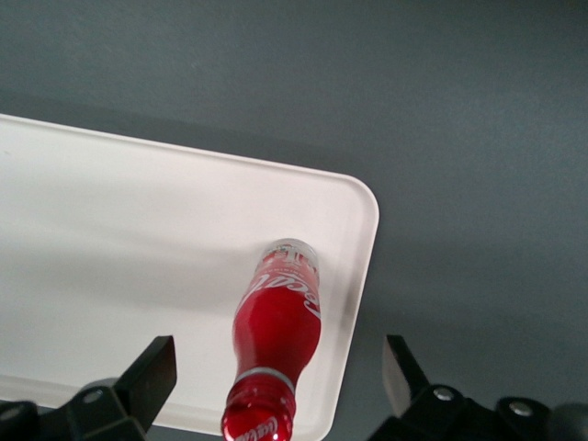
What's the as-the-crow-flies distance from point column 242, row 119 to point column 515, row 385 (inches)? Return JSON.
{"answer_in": 14}
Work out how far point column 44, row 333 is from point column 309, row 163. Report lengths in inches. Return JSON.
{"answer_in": 11}
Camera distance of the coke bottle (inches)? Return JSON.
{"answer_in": 7}
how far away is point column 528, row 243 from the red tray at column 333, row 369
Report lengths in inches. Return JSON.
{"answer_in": null}
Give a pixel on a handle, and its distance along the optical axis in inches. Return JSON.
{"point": null, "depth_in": null}
